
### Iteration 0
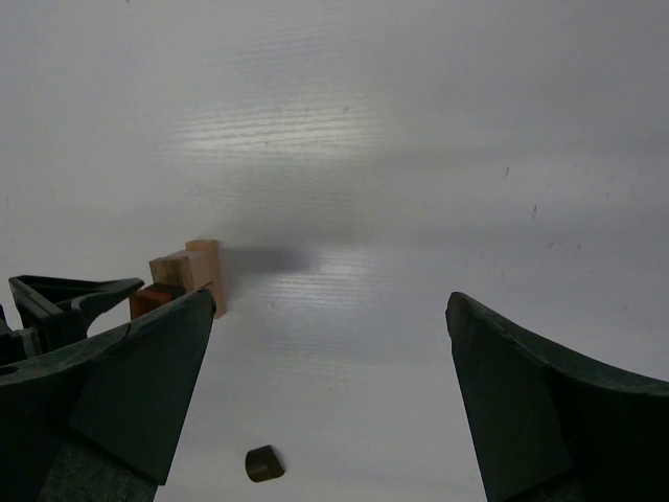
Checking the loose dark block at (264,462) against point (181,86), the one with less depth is point (181,86).

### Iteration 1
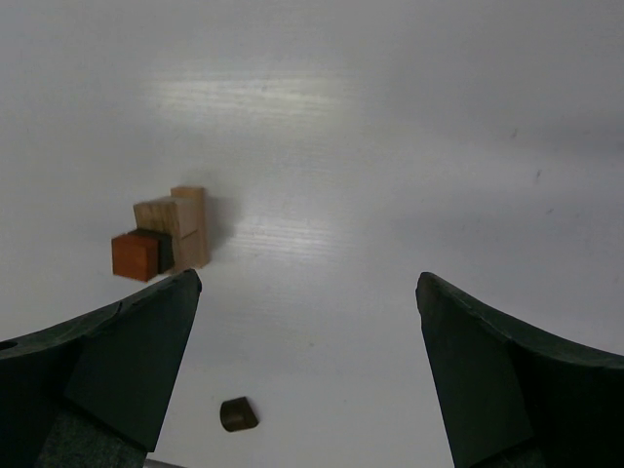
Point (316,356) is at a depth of 37 centimeters.
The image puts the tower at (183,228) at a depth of 32 centimeters.

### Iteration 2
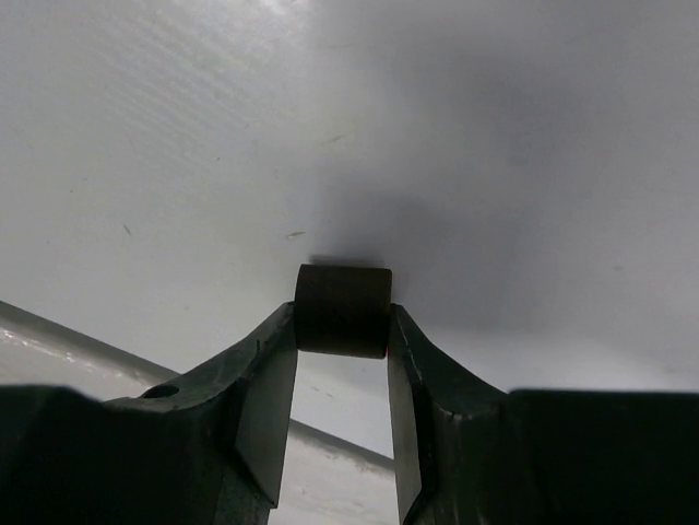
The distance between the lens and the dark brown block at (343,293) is 14 centimeters.
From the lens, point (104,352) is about 20 centimeters away.

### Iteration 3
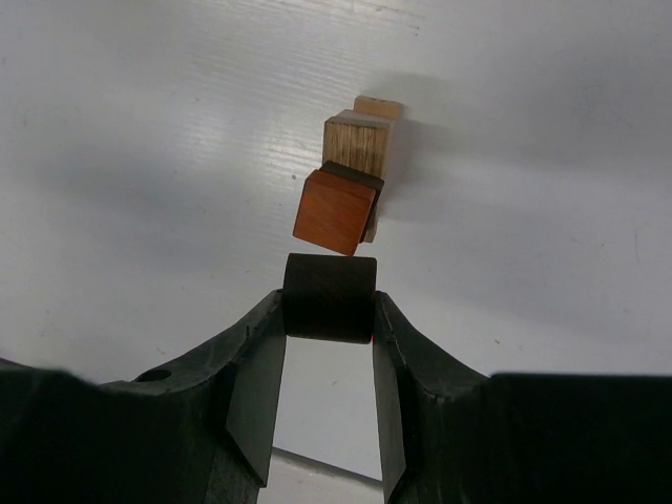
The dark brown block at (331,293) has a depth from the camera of 13 centimeters.
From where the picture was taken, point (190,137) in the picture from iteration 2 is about 12 centimeters away.
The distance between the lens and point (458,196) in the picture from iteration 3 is 25 centimeters.

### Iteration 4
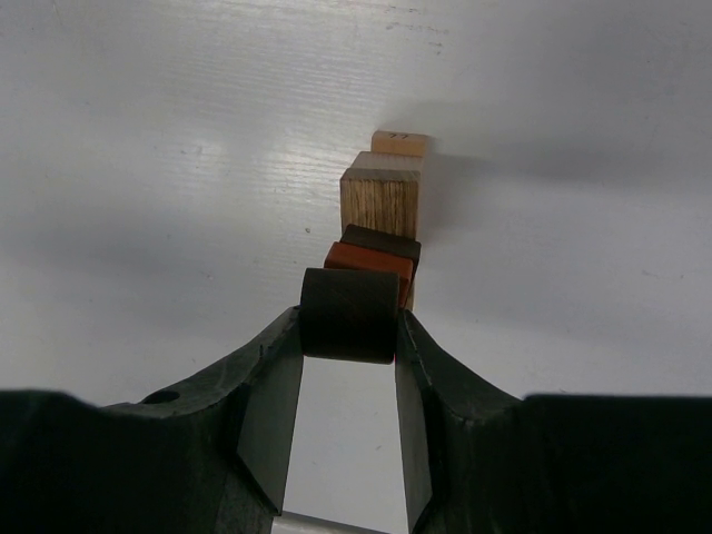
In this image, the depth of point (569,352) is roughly 26 centimeters.
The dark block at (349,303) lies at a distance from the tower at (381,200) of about 5 centimeters.
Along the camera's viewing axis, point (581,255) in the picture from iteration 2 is 13 centimeters out.
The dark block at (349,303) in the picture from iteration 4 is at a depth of 14 centimeters.
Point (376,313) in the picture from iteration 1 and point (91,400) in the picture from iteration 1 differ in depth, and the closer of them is point (91,400) in the picture from iteration 1.
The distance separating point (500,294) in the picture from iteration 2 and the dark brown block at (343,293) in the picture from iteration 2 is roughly 5 centimeters.
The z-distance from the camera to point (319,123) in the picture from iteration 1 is 31 centimeters.
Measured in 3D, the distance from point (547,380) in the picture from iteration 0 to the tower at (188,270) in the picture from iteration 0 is 31 centimeters.
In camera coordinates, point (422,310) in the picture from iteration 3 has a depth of 30 centimeters.
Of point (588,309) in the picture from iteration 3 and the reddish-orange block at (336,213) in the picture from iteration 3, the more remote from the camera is point (588,309) in the picture from iteration 3.
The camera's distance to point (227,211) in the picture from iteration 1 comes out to 35 centimeters.
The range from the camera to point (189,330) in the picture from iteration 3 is 36 centimeters.
